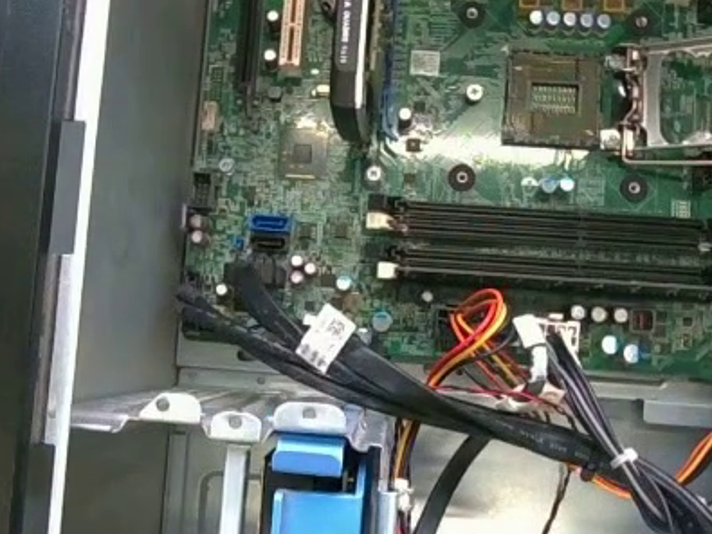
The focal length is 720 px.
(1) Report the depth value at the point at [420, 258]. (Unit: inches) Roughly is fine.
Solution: About 12 inches
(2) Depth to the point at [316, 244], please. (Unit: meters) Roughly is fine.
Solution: About 0.32 meters
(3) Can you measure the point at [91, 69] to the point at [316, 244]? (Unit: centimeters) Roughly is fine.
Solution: About 16 centimeters
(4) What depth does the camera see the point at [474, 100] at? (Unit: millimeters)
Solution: About 319 millimeters
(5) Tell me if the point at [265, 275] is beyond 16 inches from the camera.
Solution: Nope
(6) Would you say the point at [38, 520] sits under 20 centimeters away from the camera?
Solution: Yep
